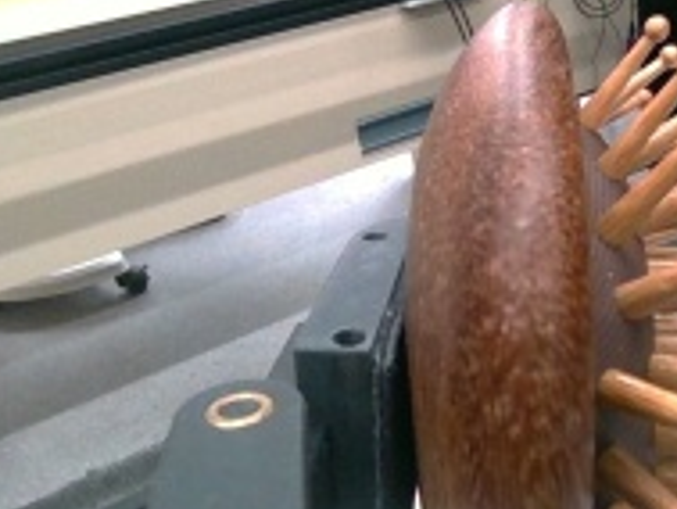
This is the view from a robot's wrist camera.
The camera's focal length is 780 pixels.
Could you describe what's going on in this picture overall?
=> A brown wooden hairbrush with wooden pins fills much of the right side, seen edge-on next to dark gripper parts. Behind it are a grey floor and long beige panels, with a small dark caster at the left.
Is point <202, 234> in excess of 2.8 feet from the lens?
=> Yes.
Nearer to camera: point <69, 227>, or point <610, 492>?
=> Point <610, 492>.
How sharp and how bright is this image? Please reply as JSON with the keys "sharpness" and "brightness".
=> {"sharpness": "somewhat soft", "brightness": "well lit"}
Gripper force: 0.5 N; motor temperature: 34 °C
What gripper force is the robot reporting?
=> 0.5 N
Of the brush near <514, 378> and point <77, 439>, which is a longer way from the camera?
=> Point <77, 439>.
Depth reading at point <41, 345>? Measure in feet.
=> About 5.8 feet.
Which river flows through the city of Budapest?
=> The Danube flows through Budapest.
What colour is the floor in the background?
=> Grey
